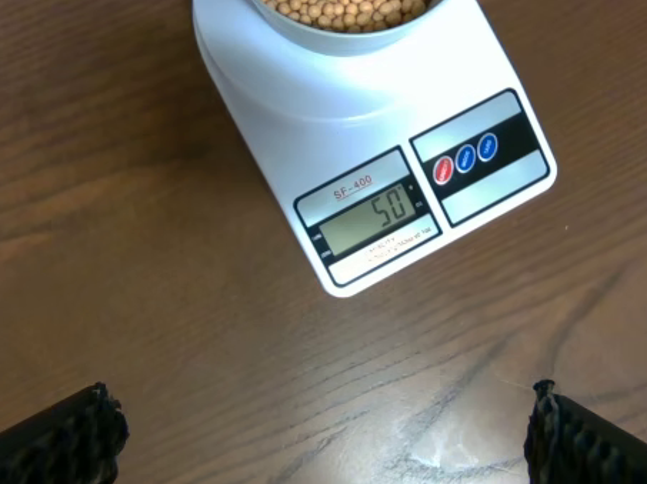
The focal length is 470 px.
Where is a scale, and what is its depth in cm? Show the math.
Position in the image: (393, 136)
Opposite edges: (254, 158), (491, 32)
Size in pixels = √((491 - 254)² + (158 - 32)²) = 268 px
Actual size ≈ 15.1 cm
Depth = focal length · actual size / size in pixels = 470 · 15.1 / 268 = 26.5 cm
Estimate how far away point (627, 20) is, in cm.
28.6
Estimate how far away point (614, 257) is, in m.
0.281
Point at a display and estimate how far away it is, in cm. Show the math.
Position in the image: (387, 207)
Opposite edges: (326, 239), (408, 199)
Size in pixels = √((408 - 326)² + (239 - 199)²) = 91 px
Actual size ≈ 5.1 cm
Depth = focal length · actual size / size in pixels = 470 · 5.1 / 91 = 26.3 cm
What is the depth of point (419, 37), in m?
0.243
